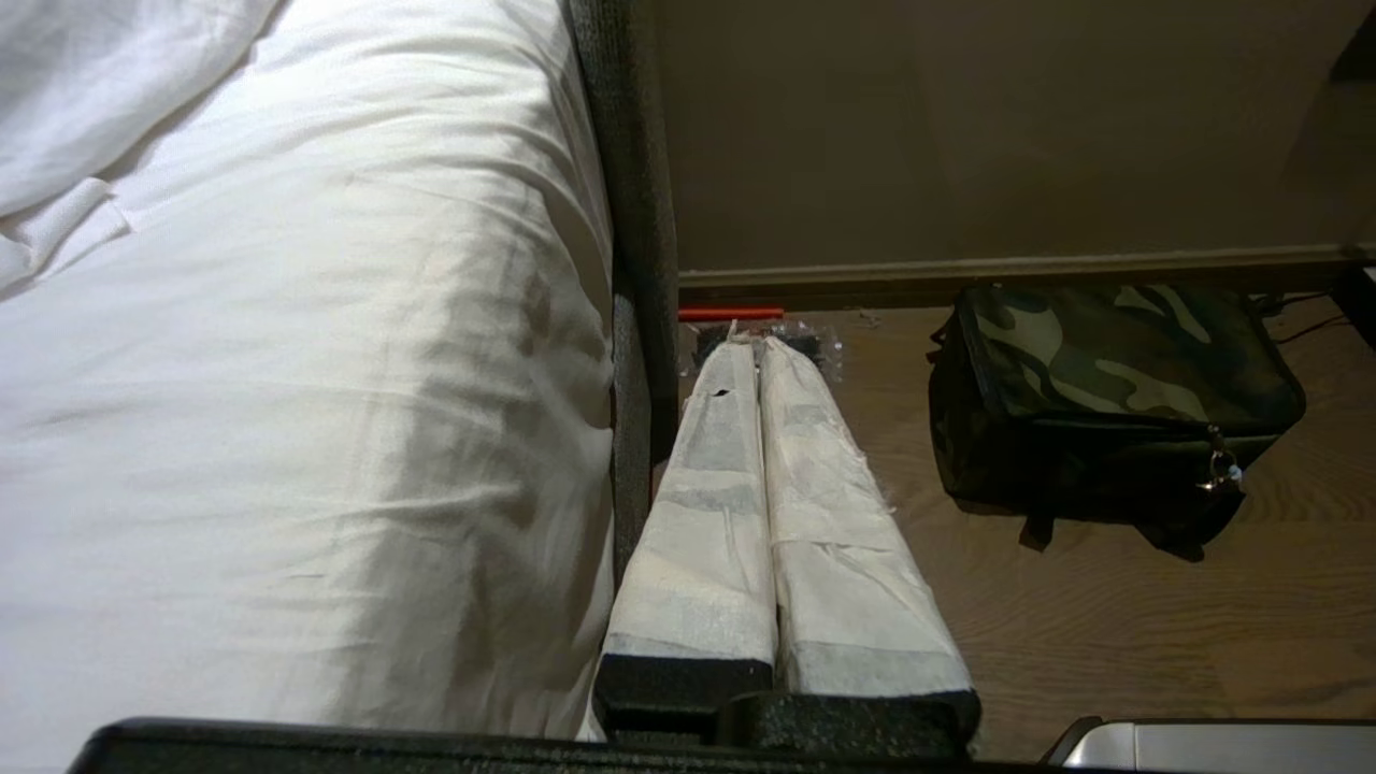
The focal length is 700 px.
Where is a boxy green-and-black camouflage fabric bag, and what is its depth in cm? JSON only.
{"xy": [1115, 393], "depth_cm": 69.4}
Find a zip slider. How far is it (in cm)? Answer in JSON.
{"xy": [1226, 474], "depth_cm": 67.6}
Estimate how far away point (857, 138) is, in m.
0.811
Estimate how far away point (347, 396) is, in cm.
22.9
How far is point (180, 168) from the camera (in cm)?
29.9
